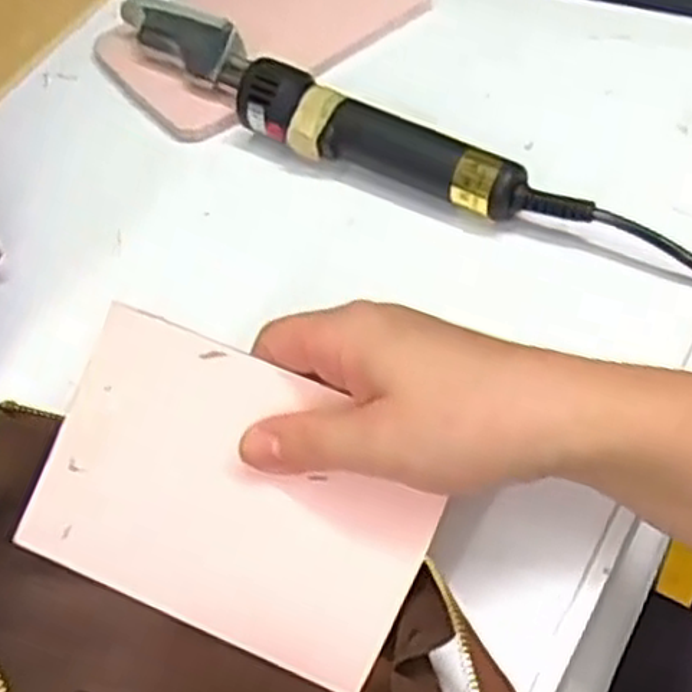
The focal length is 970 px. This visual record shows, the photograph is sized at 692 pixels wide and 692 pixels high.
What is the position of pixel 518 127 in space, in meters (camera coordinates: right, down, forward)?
(0.093, -0.117, 0.529)

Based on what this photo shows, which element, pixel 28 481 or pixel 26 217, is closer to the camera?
pixel 28 481

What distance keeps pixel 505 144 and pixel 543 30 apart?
8.9cm

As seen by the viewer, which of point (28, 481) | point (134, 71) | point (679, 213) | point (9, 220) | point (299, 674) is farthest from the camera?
point (134, 71)

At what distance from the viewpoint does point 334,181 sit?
1.693 feet

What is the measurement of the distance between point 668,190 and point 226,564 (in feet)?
0.94

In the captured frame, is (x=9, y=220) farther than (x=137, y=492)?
Yes

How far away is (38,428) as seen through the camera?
0.40 meters

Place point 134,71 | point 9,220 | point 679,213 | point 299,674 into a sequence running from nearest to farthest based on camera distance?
1. point 299,674
2. point 679,213
3. point 9,220
4. point 134,71

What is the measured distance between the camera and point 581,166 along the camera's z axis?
1.648 feet

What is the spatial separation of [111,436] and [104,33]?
31.3cm

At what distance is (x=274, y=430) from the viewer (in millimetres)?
354

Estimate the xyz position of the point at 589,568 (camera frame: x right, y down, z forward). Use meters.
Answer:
(0.096, 0.088, 0.375)

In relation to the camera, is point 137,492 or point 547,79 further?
point 547,79

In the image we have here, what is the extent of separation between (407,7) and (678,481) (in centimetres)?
38.2

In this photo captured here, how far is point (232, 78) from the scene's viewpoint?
55.3cm

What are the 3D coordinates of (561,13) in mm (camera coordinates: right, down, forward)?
(127, -194, 580)

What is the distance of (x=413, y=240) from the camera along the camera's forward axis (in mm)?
498

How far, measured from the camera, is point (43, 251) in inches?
20.18

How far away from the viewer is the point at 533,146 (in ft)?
1.70

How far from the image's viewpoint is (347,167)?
0.51 metres

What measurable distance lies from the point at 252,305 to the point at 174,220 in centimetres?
6.2

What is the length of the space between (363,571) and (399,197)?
0.21 metres
